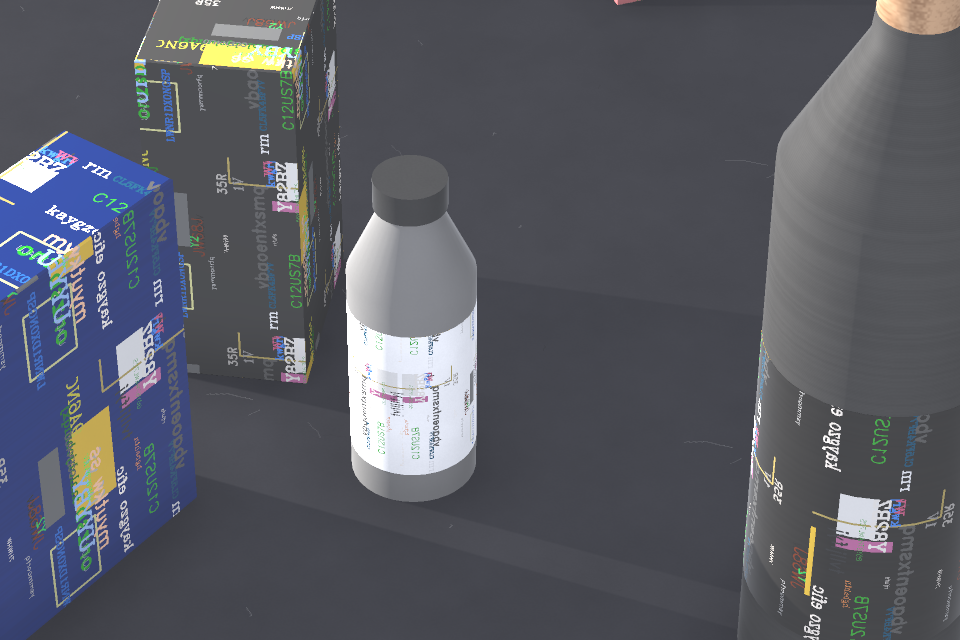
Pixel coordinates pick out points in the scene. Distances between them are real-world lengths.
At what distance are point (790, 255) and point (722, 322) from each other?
0.997 feet

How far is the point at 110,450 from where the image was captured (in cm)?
116.0

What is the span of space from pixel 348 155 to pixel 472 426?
240 millimetres

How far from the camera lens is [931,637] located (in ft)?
3.638

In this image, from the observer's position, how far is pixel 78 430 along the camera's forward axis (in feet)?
3.727

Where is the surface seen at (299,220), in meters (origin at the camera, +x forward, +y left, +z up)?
(1.229, 0.075, 0.041)

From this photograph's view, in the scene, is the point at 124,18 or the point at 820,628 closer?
the point at 820,628

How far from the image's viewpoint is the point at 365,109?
1449mm

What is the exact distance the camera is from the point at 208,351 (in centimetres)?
128.1

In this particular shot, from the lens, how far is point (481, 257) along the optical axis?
1.356 meters

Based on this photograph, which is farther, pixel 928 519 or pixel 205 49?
pixel 205 49

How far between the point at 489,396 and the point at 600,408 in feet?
0.159

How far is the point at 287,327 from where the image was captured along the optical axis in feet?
4.153

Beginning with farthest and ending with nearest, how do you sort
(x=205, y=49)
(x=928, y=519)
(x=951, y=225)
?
(x=205, y=49) > (x=928, y=519) > (x=951, y=225)

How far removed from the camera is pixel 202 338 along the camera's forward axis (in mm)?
1276

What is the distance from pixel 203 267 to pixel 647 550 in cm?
22.5

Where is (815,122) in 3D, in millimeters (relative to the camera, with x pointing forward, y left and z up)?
(1000, -114, 67)

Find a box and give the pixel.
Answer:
(248, 175)
